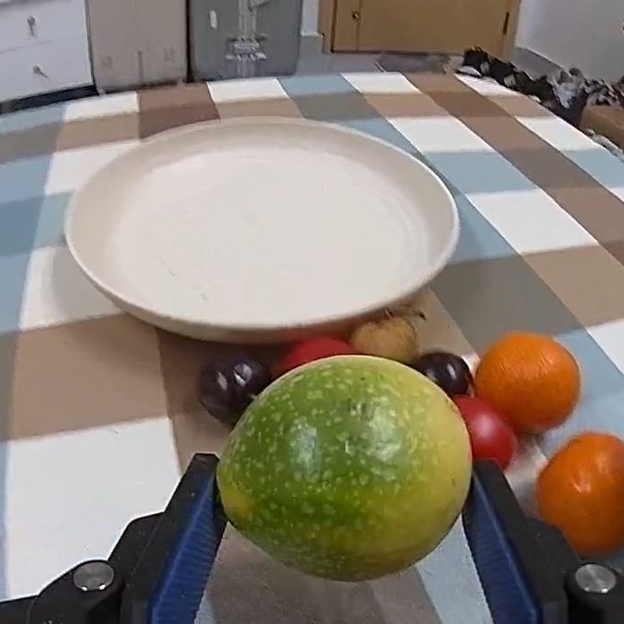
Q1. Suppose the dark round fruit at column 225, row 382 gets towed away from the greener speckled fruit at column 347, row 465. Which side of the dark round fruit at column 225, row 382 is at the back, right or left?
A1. Right.

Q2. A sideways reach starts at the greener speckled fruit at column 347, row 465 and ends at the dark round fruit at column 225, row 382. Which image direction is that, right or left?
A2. Left.

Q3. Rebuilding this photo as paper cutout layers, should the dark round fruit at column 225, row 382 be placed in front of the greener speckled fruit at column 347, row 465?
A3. No.

